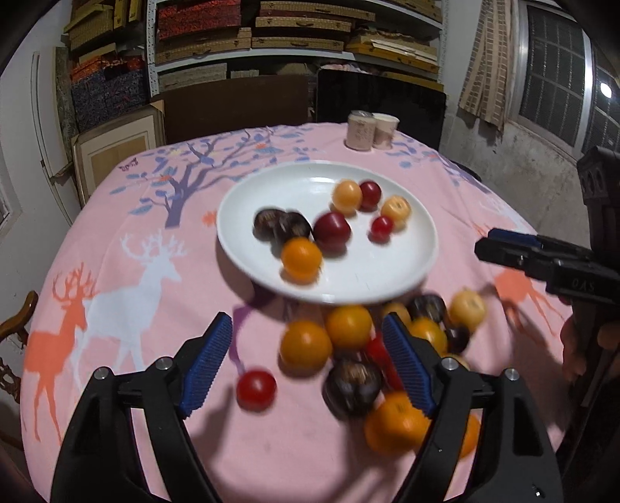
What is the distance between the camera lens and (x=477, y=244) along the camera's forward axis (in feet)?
0.47

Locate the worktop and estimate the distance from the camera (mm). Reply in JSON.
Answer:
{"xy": [128, 279], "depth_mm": 210}

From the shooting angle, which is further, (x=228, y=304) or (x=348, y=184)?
(x=348, y=184)

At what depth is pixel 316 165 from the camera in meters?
0.36

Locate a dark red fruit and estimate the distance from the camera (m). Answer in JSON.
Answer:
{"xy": [332, 229], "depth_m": 0.234}

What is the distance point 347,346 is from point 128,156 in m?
1.42

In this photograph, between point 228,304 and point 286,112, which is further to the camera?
point 286,112

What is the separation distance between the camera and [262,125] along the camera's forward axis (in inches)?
47.25

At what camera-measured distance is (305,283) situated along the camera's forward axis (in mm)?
220

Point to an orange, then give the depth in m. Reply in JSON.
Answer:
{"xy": [301, 259], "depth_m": 0.206}

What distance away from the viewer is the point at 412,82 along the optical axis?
1.17 metres

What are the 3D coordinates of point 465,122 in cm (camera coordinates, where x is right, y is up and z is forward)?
(114.3, 96.1, 123.6)

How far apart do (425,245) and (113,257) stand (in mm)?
377

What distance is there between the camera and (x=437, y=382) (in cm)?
6.5

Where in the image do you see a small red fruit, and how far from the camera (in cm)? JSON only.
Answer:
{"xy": [256, 390], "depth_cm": 13.6}

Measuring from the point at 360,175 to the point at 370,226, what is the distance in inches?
4.80

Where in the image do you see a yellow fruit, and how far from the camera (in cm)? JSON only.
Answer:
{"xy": [467, 310], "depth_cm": 18.0}

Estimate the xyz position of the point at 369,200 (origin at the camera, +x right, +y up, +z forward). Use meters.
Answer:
(0.081, 0.071, 0.297)

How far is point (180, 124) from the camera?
103.1 cm

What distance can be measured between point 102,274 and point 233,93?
4.075 ft

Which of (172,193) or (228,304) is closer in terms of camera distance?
(228,304)

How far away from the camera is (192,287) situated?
21.9 centimetres

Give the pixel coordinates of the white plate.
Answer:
(411, 271)
